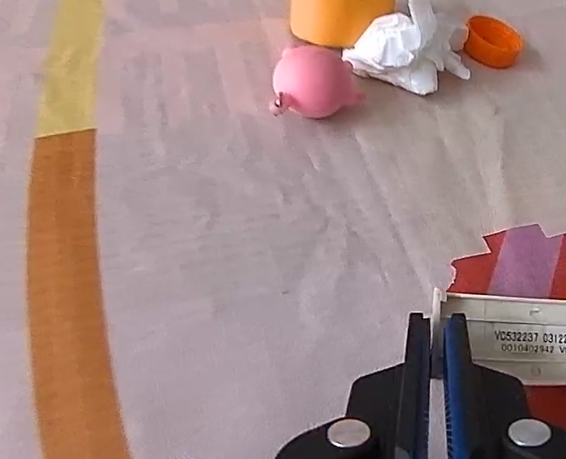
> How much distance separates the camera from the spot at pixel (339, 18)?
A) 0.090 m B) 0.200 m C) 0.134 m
B
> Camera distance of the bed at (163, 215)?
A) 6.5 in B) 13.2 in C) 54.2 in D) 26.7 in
A
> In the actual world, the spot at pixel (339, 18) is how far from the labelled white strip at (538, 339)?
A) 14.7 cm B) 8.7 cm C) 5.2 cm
A
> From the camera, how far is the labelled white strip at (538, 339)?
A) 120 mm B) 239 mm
A
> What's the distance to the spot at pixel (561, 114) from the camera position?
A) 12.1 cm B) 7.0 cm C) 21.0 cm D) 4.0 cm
C
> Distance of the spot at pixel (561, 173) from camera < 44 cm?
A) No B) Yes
B
